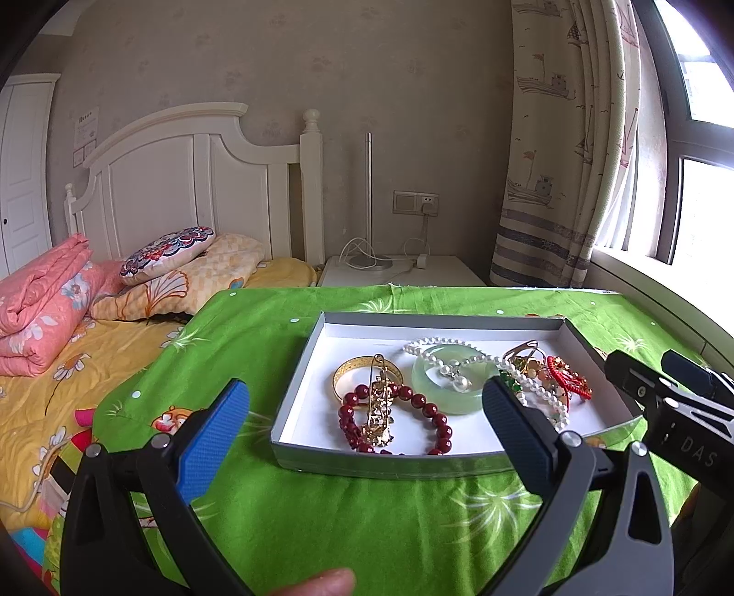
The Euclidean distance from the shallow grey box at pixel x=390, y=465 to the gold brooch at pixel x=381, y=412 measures 0.050 m.
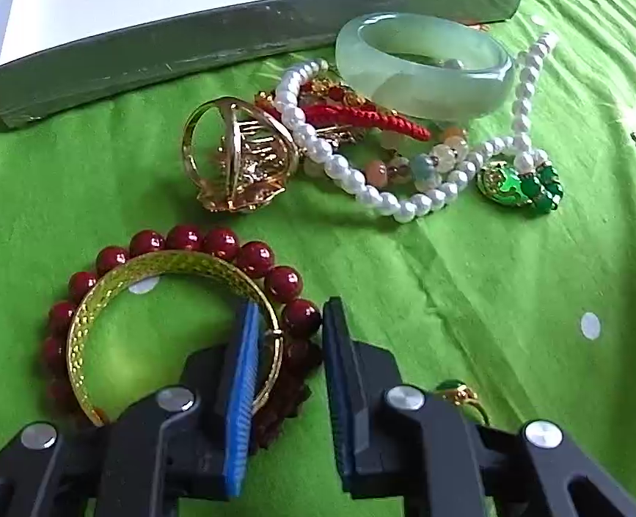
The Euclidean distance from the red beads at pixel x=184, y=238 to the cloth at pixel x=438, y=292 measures 0.083 m.
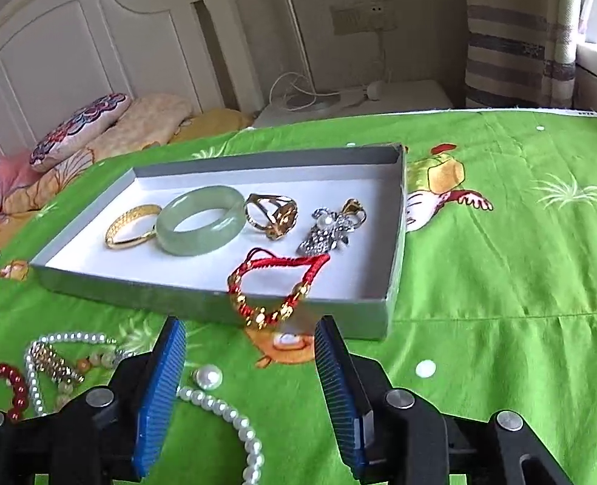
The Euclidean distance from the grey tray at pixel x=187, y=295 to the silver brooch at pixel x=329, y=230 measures 0.105 m.
